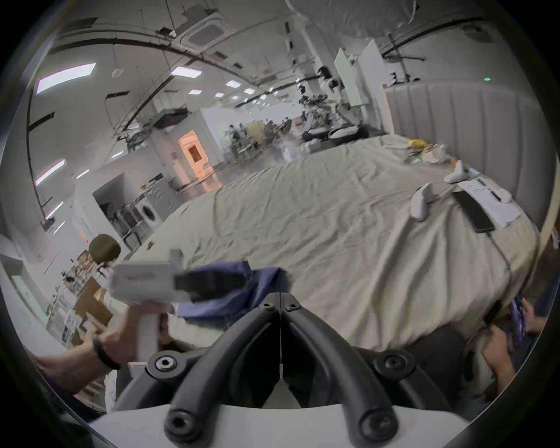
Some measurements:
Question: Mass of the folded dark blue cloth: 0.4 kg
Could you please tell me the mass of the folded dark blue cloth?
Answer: The folded dark blue cloth has a mass of 0.4 kg.

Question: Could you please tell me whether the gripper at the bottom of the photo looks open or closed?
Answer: The gripper looks closed, with its fingers brought together at the tips.

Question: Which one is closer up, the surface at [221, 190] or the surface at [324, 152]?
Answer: The surface at [324, 152]

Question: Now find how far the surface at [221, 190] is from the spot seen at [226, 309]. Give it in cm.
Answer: 103.1cm

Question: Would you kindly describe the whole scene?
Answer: A large bed with a beige cover and a grey padded headboard stands in a big indoor space with bright ceiling lights. Folded dark blue cloth lies on the near side of the bed, and a few small items, including a dark phone-like object and some paper, lie near the headboard. Someone's hand holds a blurry pale device on the left, and another person's hands are visible at the right edge.

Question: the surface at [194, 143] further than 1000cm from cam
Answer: No

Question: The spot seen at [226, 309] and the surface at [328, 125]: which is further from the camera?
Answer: The surface at [328, 125]

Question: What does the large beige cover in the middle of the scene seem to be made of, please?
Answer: Fabric

